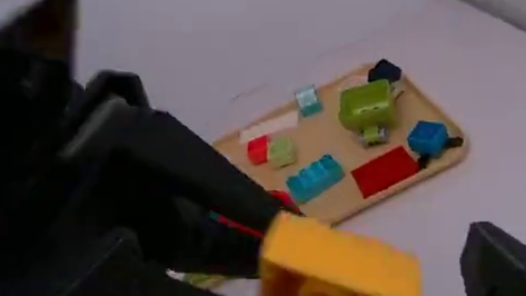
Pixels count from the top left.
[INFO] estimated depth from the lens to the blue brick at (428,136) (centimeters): 46.3
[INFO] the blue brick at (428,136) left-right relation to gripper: right
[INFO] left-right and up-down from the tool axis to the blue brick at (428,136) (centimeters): right by 13.4; down by 17.5
